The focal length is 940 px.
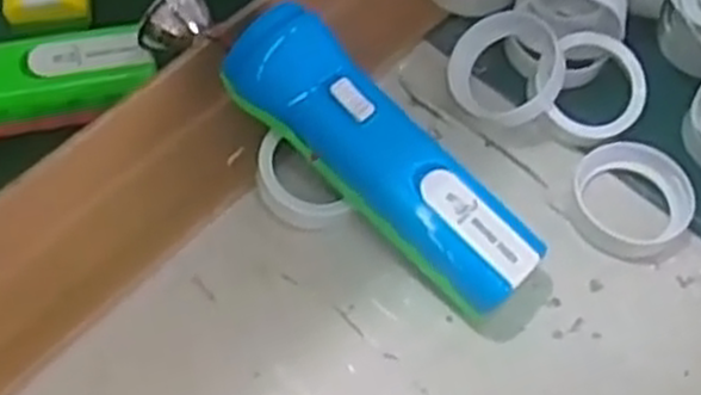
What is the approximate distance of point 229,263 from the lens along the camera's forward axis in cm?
41.6

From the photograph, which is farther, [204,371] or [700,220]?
[700,220]

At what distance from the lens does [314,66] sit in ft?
1.320

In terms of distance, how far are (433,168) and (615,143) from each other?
99 millimetres

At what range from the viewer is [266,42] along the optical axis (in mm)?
409

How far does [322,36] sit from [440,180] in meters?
0.083

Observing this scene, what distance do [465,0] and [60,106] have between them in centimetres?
20.6

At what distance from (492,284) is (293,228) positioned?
0.312 feet

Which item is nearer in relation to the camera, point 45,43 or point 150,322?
point 150,322

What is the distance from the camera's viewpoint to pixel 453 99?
0.456 m

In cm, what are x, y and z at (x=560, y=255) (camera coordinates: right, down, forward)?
(9.5, 2.7, 42.7)

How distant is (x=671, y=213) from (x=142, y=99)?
245mm

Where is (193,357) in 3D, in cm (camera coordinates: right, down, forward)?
(-6.6, 6.7, 39.1)

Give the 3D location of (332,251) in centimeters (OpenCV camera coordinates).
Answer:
(-0.8, 2.4, 42.1)

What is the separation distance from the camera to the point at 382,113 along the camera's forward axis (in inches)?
15.83

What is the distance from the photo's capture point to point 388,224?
0.401 m

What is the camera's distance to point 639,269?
421 millimetres

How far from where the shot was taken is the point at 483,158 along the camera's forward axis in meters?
0.454

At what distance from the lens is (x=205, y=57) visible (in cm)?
42.1

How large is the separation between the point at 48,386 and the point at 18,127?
132 millimetres

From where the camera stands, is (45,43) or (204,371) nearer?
(204,371)
